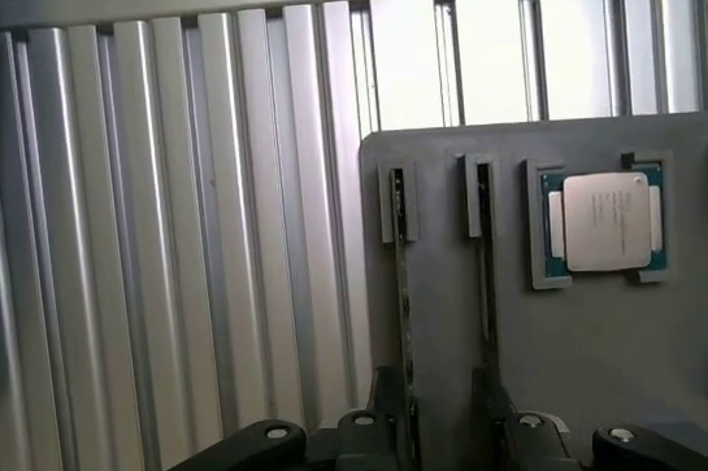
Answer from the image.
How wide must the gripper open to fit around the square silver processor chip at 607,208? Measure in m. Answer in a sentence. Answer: I'd say 0.037 meters.
